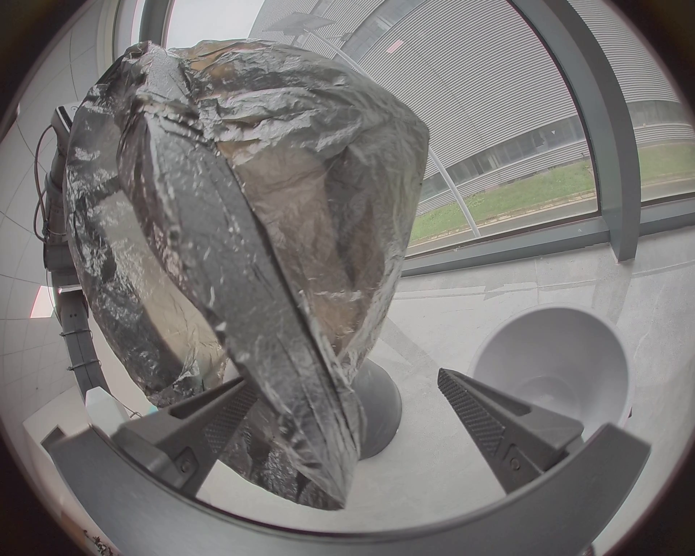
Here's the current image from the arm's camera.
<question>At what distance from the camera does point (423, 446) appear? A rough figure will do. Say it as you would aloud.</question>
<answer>Thirty-one centimetres</answer>
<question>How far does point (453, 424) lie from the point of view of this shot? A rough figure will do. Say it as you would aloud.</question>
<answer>Thirty-one centimetres</answer>
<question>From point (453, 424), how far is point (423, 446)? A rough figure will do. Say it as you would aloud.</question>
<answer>Eight centimetres</answer>
